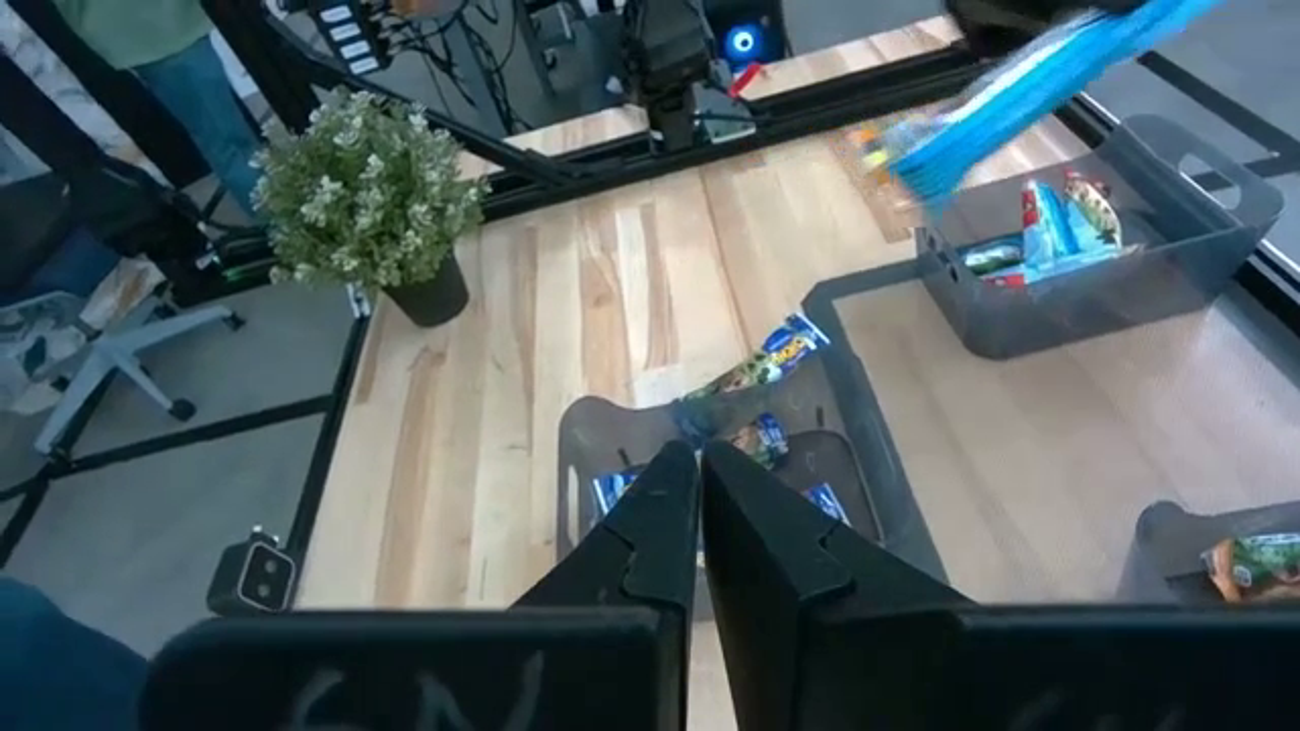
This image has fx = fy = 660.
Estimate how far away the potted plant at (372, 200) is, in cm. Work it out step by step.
Physical size ~ 17.8 cm
Edge pixels: (254, 163), (469, 232)
Apparent size = sqrt((469 - 254)**2 + (232 - 163)**2) = 226 px
Distance from the camera = focal length * physical size / apparent size = 660 * 17.8 / 226 = 52.0 cm
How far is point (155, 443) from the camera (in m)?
1.955
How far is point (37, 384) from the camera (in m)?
2.248
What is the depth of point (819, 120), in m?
0.716
